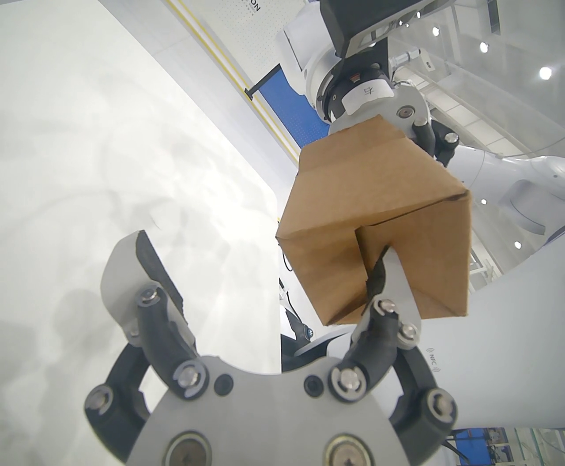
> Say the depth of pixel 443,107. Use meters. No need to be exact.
4.61 meters
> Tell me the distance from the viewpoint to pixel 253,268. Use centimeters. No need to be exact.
43 centimeters
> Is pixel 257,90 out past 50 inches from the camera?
yes
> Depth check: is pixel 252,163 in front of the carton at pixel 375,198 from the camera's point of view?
no
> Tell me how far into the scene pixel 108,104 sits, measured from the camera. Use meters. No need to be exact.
0.28 meters
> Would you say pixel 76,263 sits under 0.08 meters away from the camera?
no
